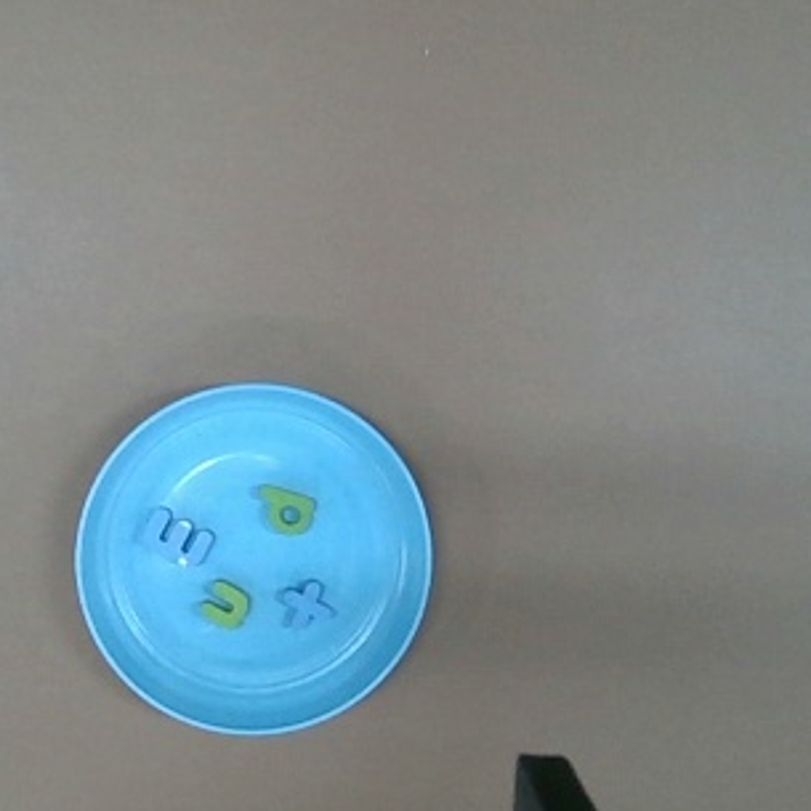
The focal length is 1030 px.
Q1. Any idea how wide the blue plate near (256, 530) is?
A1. 20.1cm

